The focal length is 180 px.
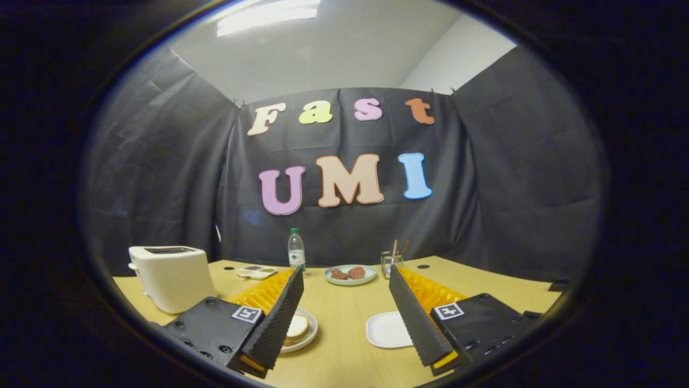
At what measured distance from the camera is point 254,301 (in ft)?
0.27

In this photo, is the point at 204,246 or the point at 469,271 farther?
the point at 204,246

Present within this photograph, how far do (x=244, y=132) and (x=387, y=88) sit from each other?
4.105 ft

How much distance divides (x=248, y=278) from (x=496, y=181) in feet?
4.64

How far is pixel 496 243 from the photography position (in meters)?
0.74

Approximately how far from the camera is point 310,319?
285 mm

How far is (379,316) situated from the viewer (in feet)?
0.99

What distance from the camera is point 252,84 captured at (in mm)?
1251

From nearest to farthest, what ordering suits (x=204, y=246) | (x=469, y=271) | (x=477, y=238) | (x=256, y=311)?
(x=256, y=311) → (x=469, y=271) → (x=204, y=246) → (x=477, y=238)

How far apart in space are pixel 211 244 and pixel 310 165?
0.87 meters

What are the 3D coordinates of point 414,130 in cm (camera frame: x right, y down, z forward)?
(45.4, -55.8, 107.2)

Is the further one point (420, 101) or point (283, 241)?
point (420, 101)

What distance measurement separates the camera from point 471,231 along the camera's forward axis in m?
0.91

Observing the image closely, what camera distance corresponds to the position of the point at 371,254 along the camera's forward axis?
0.93 m

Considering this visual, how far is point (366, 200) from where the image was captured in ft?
3.24

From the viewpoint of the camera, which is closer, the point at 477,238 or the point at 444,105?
the point at 477,238

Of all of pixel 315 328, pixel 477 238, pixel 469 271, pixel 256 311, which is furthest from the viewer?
pixel 477 238

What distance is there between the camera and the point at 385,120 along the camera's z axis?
1090 millimetres

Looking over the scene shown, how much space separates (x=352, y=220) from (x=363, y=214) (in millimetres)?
68

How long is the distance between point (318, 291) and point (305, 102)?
4.636 ft

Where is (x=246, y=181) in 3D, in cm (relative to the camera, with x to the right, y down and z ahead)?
(-68.2, -15.2, 104.0)

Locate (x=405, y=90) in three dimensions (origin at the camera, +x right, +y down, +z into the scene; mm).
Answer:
(495, -1095, 1185)

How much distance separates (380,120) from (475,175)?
78.6 cm
